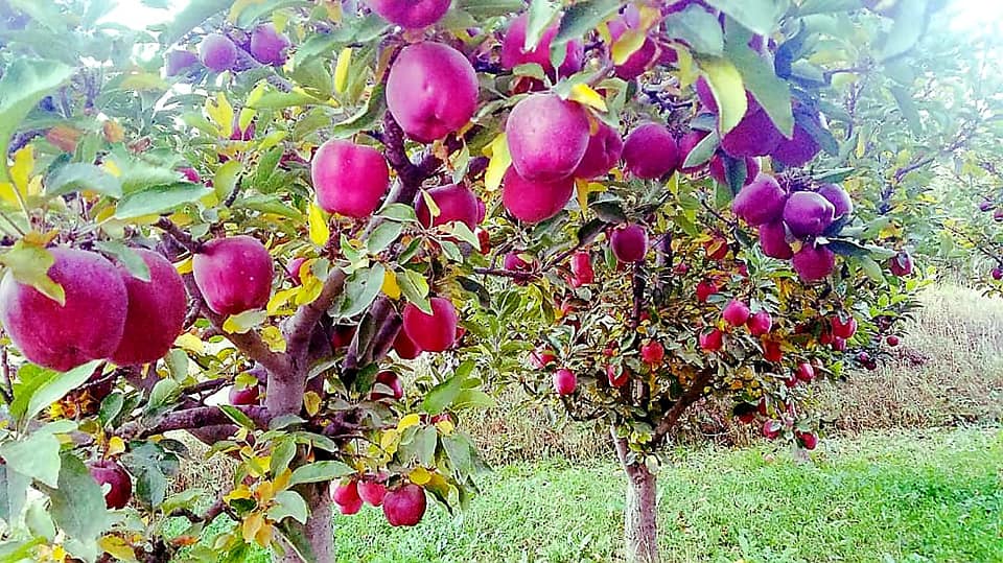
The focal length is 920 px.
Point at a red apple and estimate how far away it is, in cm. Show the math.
Pixel: (233, 274)
Endpoints: (203, 244), (266, 304)
Apparent span = √((266 − 203)² + (304 − 244)²) = 87 px
Physical span ≈ 8.0 cm
Distance from the camera = focal length × physical span ÷ apparent span = 920 × 8.0 ÷ 87 = 84.6 cm
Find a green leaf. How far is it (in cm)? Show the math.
Pixel: (78, 502)
Endpoints: (64, 452), (90, 542)
Apparent span = √((90 − 64)² + (542 − 452)²) = 94 px
Physical span ≈ 7.7 cm
Distance from the camera = focal length × physical span ÷ apparent span = 920 × 7.7 ÷ 94 = 75.4 cm
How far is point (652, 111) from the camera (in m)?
0.95
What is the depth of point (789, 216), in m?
1.06
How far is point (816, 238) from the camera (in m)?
1.06
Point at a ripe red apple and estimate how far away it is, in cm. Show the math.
Pixel: (152, 311)
Endpoints: (139, 364), (163, 257)
Apparent span = √((163 − 139)² + (364 − 257)²) = 110 px
Physical span ≈ 8.4 cm
Distance from the camera = focal length × physical span ÷ apparent span = 920 × 8.4 ÷ 110 = 70.3 cm
